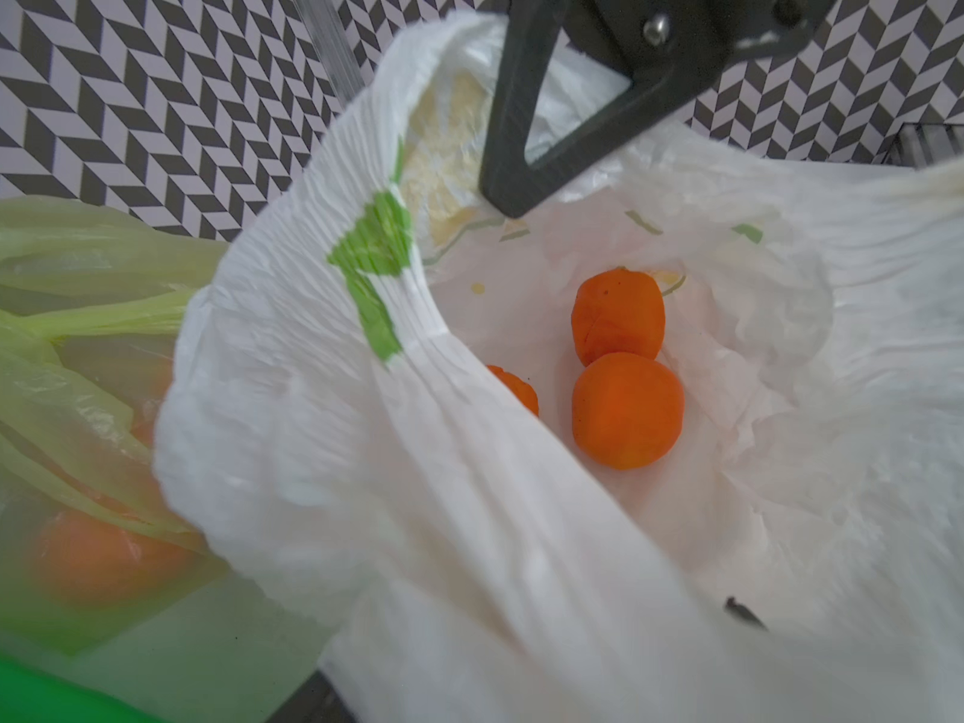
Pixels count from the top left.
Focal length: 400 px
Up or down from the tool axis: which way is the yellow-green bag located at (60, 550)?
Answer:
down
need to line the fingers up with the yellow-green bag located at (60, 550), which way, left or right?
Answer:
left
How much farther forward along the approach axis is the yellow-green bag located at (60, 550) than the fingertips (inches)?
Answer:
3.4 inches
